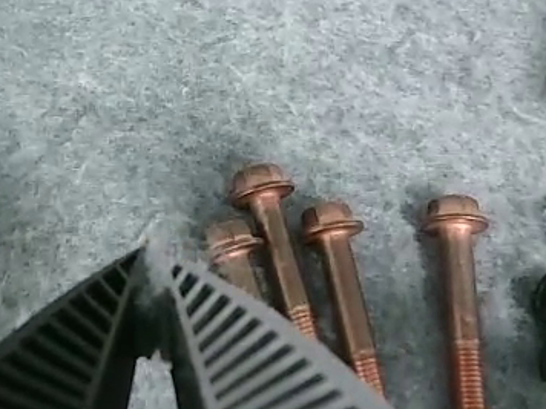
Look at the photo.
The distance from the camera to the surface at [209, 287] is 0.115 m.
The surface at [445, 69] lies at roughly 0.272 m from the camera.
The actual distance between the bolts at [351, 299] and the surface at [445, 69] is close to 0.107 m.
The bolts at [351, 299] are at a depth of 0.215 m.
From the viewpoint of this photo, the surface at [218, 362] is 0.098 m away.
The surface at [207, 179] appears at a camera distance of 0.228 m.
In this image, the depth of the surface at [410, 129] is roughly 0.256 m.
By my estimate, the surface at [128, 173] is 0.221 m from the camera.
